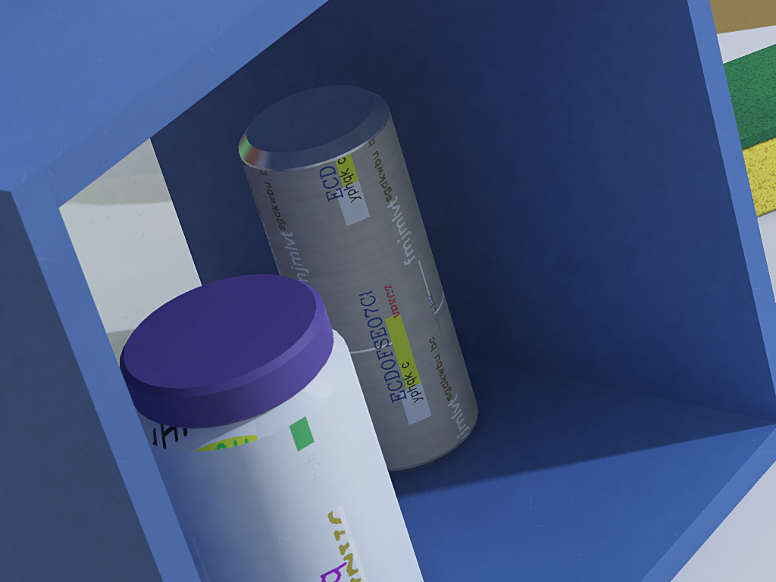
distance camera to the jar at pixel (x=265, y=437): 75.3 cm
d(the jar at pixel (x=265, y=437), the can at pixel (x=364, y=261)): 11.5 cm
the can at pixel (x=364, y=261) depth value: 85.0 cm
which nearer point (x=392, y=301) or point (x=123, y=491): point (x=123, y=491)
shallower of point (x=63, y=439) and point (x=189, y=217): point (x=63, y=439)
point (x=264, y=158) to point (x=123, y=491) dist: 23.3 cm
